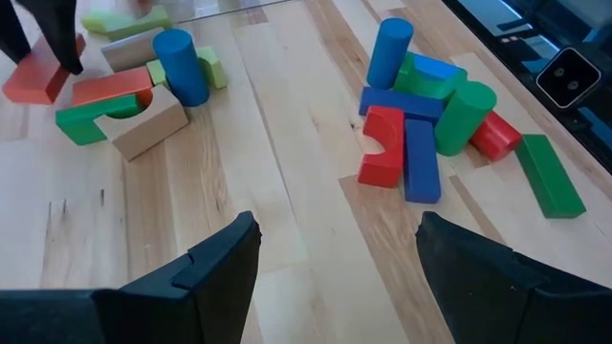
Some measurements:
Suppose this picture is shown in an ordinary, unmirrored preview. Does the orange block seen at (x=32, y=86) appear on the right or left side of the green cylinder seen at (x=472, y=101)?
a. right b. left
b
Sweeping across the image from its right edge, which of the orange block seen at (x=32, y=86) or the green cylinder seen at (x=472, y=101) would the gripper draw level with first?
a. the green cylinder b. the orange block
a
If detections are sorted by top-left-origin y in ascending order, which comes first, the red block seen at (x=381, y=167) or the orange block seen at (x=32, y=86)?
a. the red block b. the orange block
b
